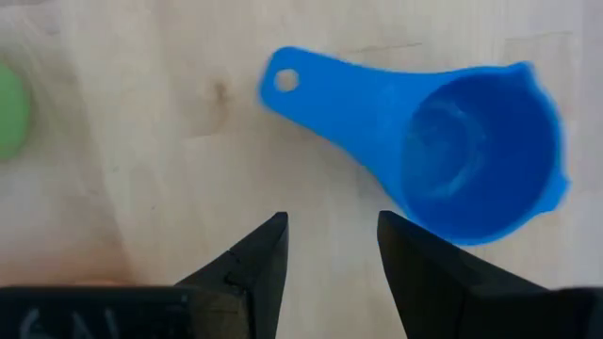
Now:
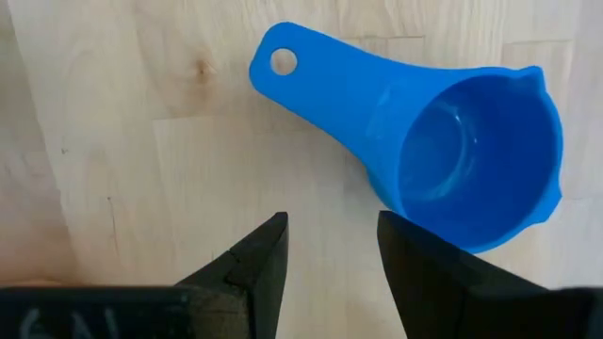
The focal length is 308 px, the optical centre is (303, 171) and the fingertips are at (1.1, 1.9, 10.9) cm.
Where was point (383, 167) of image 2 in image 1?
[384, 169]
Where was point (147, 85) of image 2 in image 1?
[177, 109]
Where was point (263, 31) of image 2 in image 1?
[269, 55]
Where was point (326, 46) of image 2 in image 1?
[323, 64]
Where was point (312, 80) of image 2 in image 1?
[312, 94]
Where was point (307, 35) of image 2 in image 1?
[306, 56]
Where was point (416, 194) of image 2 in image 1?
[423, 192]
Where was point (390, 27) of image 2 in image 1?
[389, 39]
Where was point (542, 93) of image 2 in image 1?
[532, 87]
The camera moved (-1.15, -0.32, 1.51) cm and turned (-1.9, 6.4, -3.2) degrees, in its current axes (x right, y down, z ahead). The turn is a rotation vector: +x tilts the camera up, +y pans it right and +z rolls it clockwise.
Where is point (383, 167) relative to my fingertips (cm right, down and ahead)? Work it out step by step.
Match in image 1: (384, 169)
Lens distortion: small
Corrected for the turn = (384, 169) rotated by (1.9, -6.4, 3.2) degrees = (348, 162)
Shift in x = 348 - 383 = -35 px
Pixels from centre = 348 - 303 = 45 px
Depth = (focal length × move right - pixels from centre × move ahead) / shift = (308 × (-1.15) - 45 × 1.51) / (-35) = (-354.2 - 67.95) / (-35) = -422.15 / (-35) = 12.1 cm
Right of the camera = (x - centre x) × depth / focal length = (383 - 303) × 12.1 / 308 = 3.1 cm
Down from the camera = (y - centre y) × depth / focal length = (167 - 171) × 12.1 / 308 = -0.2 cm
Offset = (right, down, depth) - fingertips = (3.1, -0.2, 12.1) - (1.1, 1.9, 10.9) = (2.0, -2.1, 1.2) cm
If I closed now, would that point be between the fingertips? no
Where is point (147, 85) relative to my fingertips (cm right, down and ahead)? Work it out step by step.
Match in image 1: (177, 109)
Lens distortion: small
Corrected for the turn = (177, 109) rotated by (1.9, -6.4, 3.2) degrees = (138, 86)
Shift in x = 138 - 147 = -9 px, too small to triangulate
Depth ≈ 13.7 cm
Right of the camera = (x - centre x) × depth / focal length = (147 - 303) × 13.7 / 308 = -6.9 cm
Down from the camera = (y - centre y) × depth / focal length = (85 - 171) × 13.7 / 308 = -3.8 cm
Offset = (right, down, depth) - fingertips = (-6.9, -3.8, 13.7) - (1.1, 1.9, 10.9) = (-8.0, -5.7, 2.8) cm
If I closed now, would that point be between the fingertips? no
